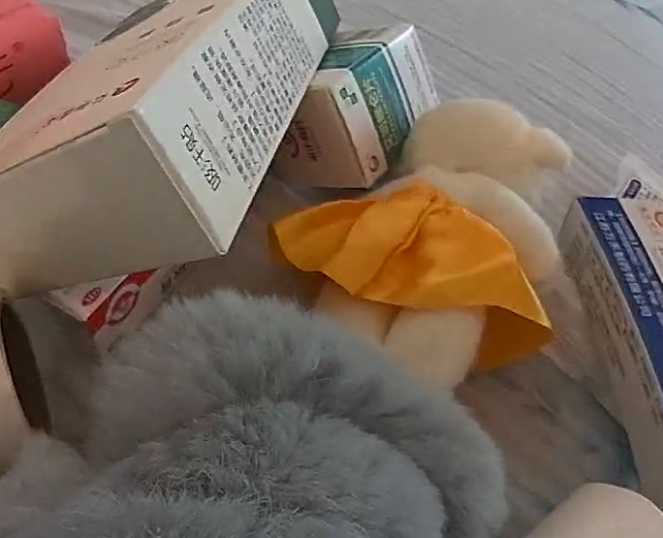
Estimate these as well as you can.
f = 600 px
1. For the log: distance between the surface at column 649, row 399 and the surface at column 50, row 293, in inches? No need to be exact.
Just about 6 inches.
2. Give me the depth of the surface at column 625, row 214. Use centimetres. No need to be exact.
Depth: 17 centimetres.
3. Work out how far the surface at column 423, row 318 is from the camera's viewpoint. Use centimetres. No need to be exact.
About 15 centimetres.
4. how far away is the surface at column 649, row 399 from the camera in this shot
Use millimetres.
136 millimetres, roughly.
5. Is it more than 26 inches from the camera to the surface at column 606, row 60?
No.
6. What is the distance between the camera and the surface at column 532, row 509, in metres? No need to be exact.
0.15 metres or so.
